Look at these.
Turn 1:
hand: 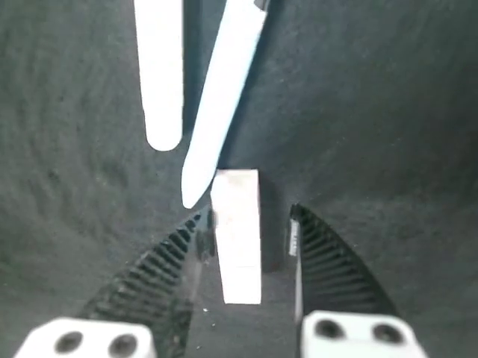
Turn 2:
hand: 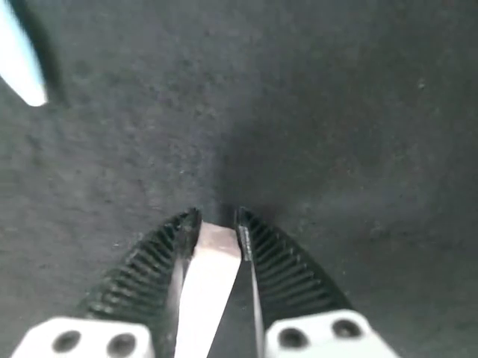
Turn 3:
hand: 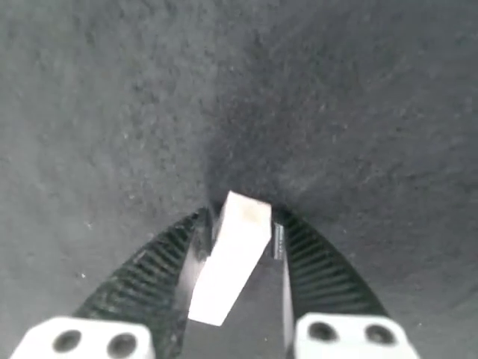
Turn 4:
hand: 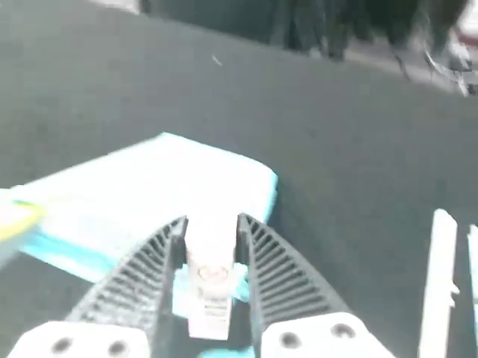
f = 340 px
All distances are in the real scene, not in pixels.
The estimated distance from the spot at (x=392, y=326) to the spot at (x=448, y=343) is 0.04 metres.
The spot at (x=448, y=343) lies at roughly 0.26 metres from the camera.
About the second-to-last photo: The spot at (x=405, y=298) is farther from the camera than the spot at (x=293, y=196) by 0.02 metres.
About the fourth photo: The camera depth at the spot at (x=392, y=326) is 0.26 metres.
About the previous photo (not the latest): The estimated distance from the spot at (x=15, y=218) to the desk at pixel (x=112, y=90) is 0.08 metres.
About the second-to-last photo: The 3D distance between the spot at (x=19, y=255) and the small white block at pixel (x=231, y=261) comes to 0.10 metres.
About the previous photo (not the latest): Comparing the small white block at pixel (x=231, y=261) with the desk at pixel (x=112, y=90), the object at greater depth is the small white block.
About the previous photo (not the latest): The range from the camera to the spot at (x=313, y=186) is 0.11 metres.
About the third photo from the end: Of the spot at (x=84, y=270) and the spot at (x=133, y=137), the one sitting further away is the spot at (x=84, y=270).
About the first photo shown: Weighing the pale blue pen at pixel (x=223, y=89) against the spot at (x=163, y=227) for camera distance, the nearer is the pale blue pen at pixel (x=223, y=89).
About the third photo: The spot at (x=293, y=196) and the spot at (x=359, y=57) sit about 0.05 metres from each other.
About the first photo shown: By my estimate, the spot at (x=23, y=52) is 0.11 metres from the camera.
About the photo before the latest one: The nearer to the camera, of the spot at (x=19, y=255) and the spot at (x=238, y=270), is the spot at (x=238, y=270).
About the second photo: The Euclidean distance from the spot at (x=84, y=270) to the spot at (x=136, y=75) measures 0.10 metres.
